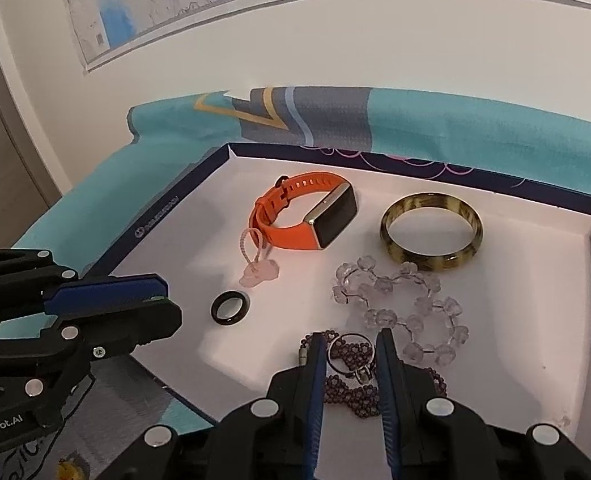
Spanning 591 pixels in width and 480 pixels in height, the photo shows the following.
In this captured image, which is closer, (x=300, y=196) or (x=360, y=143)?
(x=300, y=196)

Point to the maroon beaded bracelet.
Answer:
(352,395)

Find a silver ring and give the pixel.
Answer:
(349, 351)

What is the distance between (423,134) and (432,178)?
76 millimetres

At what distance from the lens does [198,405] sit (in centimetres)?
15.6

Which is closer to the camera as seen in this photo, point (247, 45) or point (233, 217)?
point (233, 217)

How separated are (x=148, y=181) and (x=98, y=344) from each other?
0.293m

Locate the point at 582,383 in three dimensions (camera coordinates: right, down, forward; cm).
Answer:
(12.6, 6.4, 10.5)

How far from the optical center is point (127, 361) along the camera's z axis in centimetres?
18.8

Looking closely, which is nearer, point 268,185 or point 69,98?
point 268,185

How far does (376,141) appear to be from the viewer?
0.972ft

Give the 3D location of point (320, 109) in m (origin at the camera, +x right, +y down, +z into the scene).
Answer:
(0.021, -0.123, 0.312)

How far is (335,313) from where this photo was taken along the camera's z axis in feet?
0.572

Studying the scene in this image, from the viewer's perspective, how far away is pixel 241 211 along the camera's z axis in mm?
263

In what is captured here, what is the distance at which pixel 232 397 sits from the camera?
15.5cm

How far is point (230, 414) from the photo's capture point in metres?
0.076

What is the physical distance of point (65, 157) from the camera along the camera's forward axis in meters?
1.040

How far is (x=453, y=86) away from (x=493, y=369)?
0.221 m

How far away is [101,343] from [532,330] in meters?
0.187
